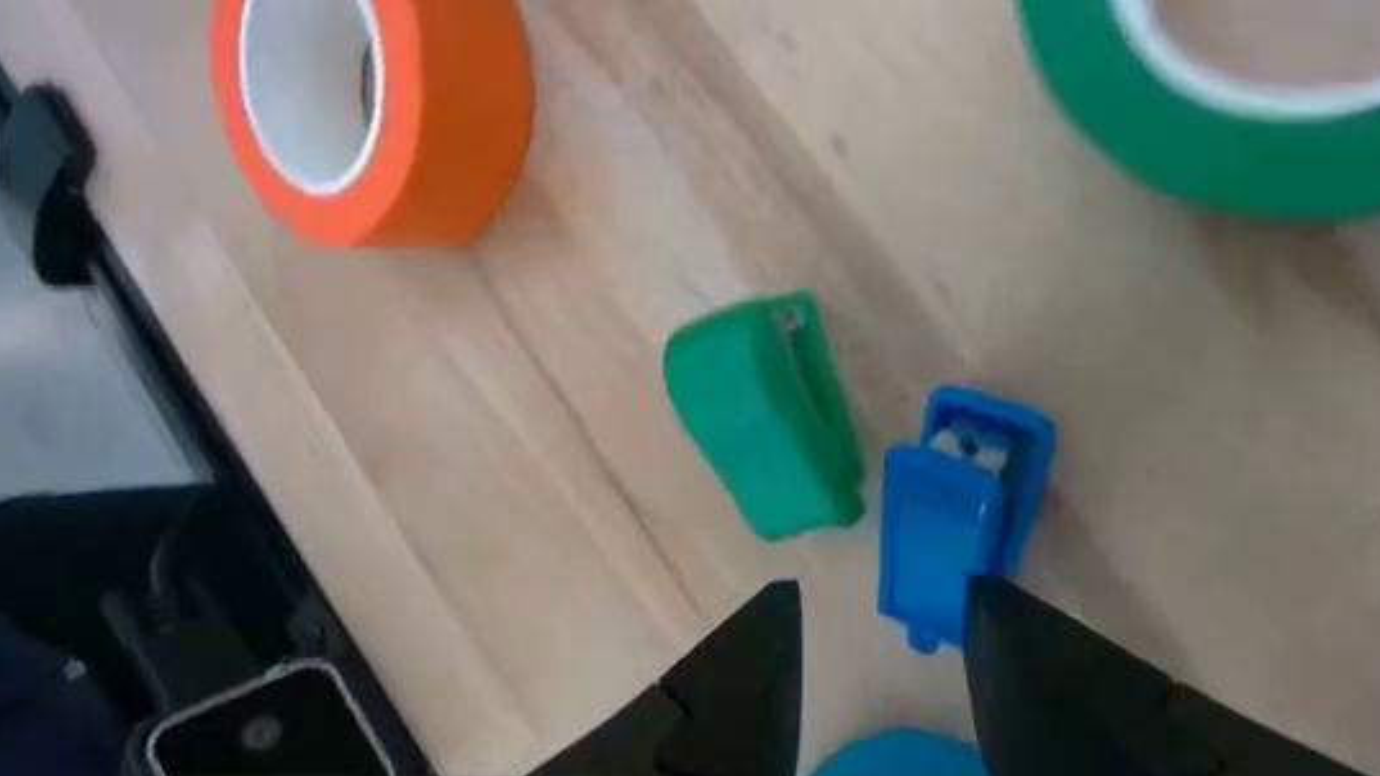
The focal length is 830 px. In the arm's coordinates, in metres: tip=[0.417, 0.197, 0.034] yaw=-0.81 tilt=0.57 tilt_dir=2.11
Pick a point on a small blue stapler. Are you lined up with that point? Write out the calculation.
Small blue stapler: pixel (957, 489)
Where the gripper would land: (921, 577)
Gap right in the picture: about 0.005 m
Gap up in the picture: about 0.014 m
Picture right, in the arm's axes = (cos(yaw), sin(yaw)) = (cos(-0.81), sin(-0.81)) = (0.689, -0.724)
Picture up, in the arm's axes = (-sin(yaw), cos(yaw)) = (0.724, 0.689)
Move = gap right * picture right + gap up * picture up = 0.005 * (0.689, -0.724) + 0.014 * (0.724, 0.689) = (0.014, 0.006) m
Goal = tip + move = (0.417, 0.197) + (0.014, 0.006) = (0.431, 0.203) m
Distance to move = sqrt(0.014^2 + 0.006^2) = 0.015 m
Lined up (within 0.02 m)? 0.015 < 0.02, so yes
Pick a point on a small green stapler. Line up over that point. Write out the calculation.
Small green stapler: pixel (767, 450)
Where the gripper would land: (921, 577)
Gap right in the picture: about -0.026 m
Gap up in the picture: about 0.015 m
Picture right, in the arm's axes = (cos(yaw), sin(yaw)) = (cos(-0.81), sin(-0.81)) = (0.689, -0.724)
Picture up, in the arm's axes = (-sin(yaw), cos(yaw)) = (0.724, 0.689)
Move = gap right * picture right + gap up * picture up = -0.026 * (0.689, -0.724) + 0.015 * (0.724, 0.689) = (-0.007, 0.029) m
Goal = tip + move = (0.417, 0.197) + (-0.007, 0.029) = (0.410, 0.226) m
Distance to move = sqrt((-0.007)^2 + 0.029^2) = 0.030 m
Lined up before the move (within 0.02 m)? 0.030 >= 0.02, so no
